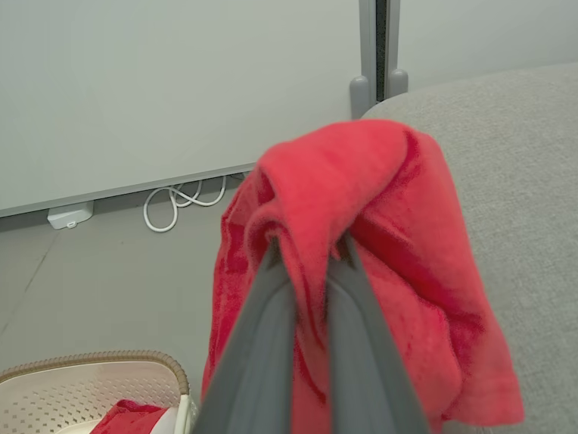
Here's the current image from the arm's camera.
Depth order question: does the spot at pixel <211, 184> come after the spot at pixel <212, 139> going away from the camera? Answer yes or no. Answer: yes
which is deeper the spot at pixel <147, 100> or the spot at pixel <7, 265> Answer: the spot at pixel <7, 265>
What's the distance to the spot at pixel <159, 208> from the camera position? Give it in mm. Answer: around 904 mm
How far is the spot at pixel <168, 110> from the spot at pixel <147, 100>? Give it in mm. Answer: around 41 mm
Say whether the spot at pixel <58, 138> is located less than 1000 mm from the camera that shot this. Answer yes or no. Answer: yes
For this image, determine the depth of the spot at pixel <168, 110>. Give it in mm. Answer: around 738 mm
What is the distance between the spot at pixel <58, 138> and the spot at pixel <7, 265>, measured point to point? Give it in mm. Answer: around 325 mm
